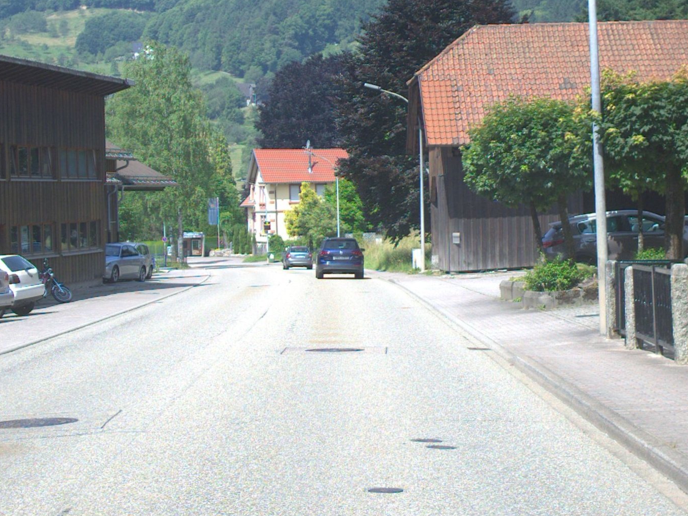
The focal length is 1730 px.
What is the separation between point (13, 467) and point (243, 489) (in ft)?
6.64

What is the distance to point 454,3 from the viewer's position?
7541 cm

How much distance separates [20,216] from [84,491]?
41945mm

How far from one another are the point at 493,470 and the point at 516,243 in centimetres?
4961

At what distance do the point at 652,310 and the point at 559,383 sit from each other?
14.2 feet

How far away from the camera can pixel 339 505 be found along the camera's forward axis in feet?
33.1

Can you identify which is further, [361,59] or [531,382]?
[361,59]

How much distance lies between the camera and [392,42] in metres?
77.7

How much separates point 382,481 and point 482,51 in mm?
53327

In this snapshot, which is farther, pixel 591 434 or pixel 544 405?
pixel 544 405

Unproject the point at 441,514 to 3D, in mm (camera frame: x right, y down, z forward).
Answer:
(550, 1429, 9752)

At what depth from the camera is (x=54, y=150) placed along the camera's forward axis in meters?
54.8

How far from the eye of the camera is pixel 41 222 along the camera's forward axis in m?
53.5

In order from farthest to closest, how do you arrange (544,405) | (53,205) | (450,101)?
(450,101), (53,205), (544,405)

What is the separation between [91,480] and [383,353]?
12163 millimetres

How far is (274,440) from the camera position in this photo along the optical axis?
13.2 meters

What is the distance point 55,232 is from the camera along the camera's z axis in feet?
180

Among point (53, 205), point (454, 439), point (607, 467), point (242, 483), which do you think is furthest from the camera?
point (53, 205)

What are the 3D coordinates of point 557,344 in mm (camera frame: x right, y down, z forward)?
(2921, 1174, 23787)

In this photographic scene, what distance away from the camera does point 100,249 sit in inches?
2305

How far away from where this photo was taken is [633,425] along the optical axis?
1337 cm

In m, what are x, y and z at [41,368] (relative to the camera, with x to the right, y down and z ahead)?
(-3.82, 1.39, 21.86)

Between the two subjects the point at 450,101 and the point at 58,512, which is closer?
the point at 58,512
